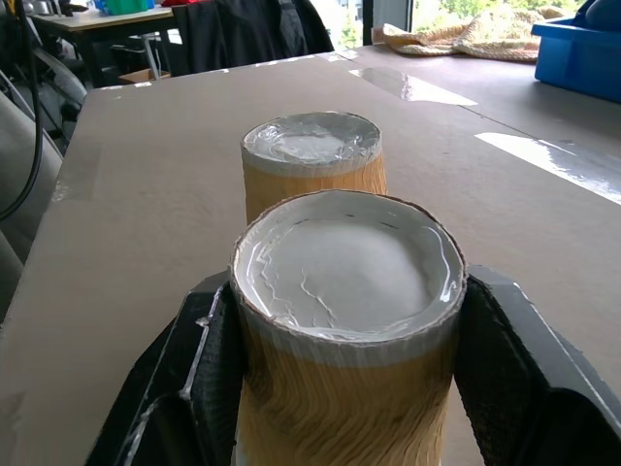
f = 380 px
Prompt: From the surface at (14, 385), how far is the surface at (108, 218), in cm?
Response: 13.0 cm

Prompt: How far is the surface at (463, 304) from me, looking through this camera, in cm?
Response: 8.2 cm

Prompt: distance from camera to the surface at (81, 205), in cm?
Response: 28.2 cm

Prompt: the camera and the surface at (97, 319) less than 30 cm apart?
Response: Yes

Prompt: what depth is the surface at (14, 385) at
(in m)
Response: 0.159 m

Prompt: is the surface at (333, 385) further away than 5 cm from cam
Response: Yes

